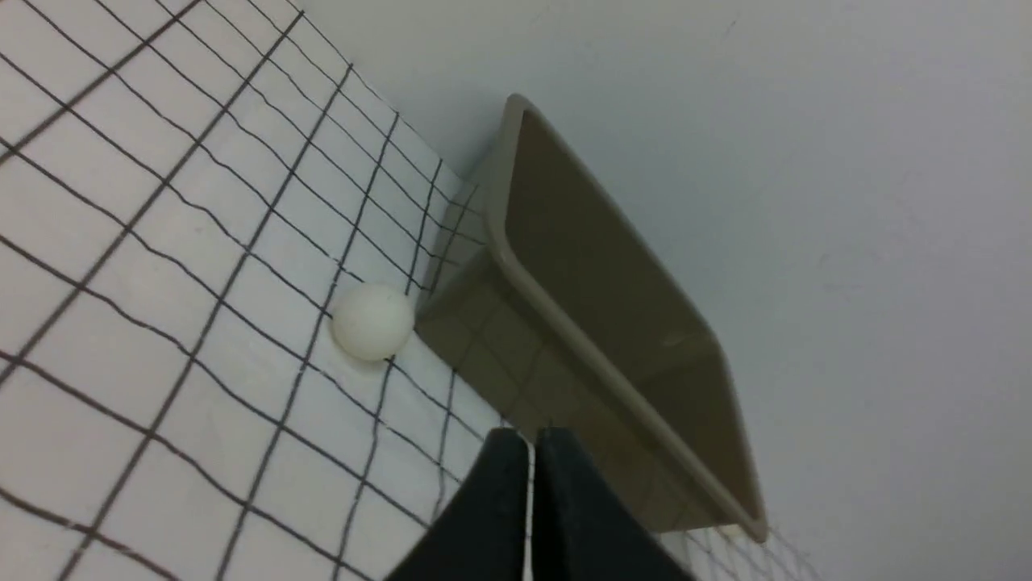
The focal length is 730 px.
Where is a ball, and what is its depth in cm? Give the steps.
Pixel: (374, 317)
Endpoints: (354, 356), (389, 287)
Size in pixels = sqrt((389 - 354)^2 + (356 - 287)^2) = 77 px
Actual size: about 3.8 cm
Depth = focal length * actual size / size in pixels = 730 * 3.8 / 77 = 36.0 cm
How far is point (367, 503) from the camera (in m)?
0.329
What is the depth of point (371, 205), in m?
0.462
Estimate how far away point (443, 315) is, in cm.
41.5
